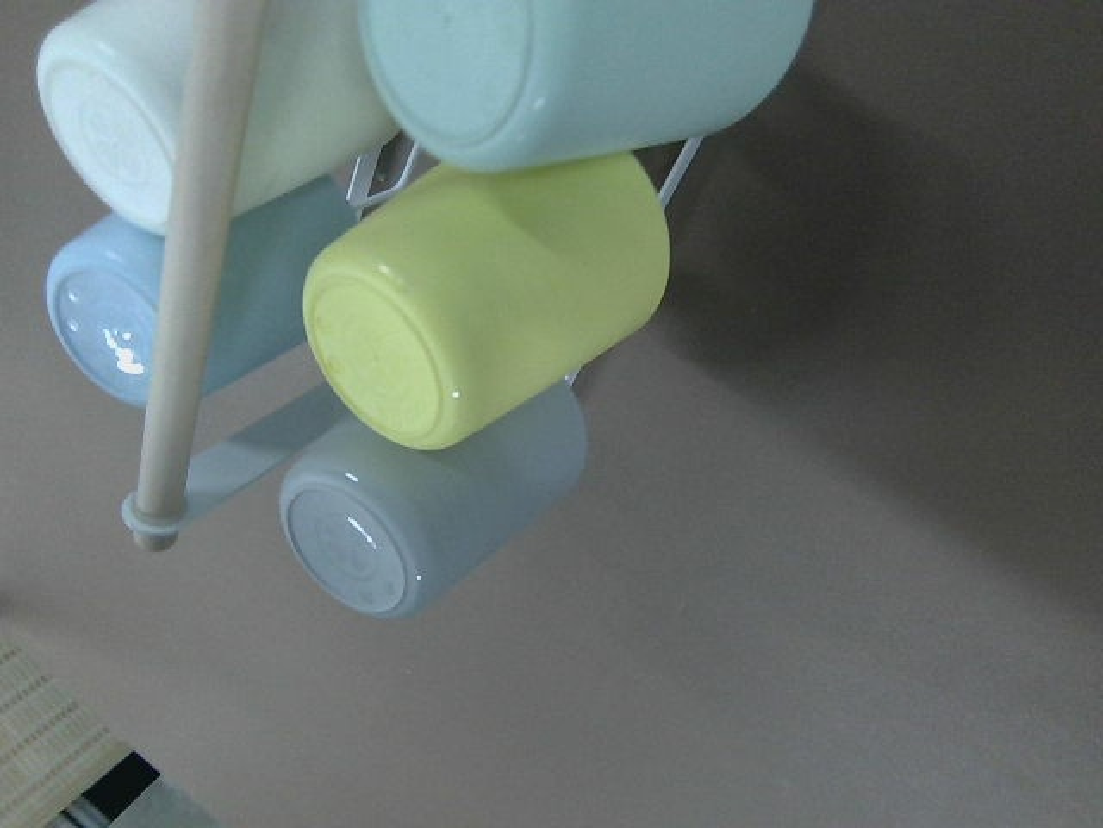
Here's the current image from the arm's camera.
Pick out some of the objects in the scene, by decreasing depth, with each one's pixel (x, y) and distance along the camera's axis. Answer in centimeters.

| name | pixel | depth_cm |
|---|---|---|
| white mug rack | [181, 489] | 21.4 |
| white mug | [111, 75] | 17.4 |
| yellow green mug | [466, 297] | 17.2 |
| light teal mug | [481, 85] | 14.9 |

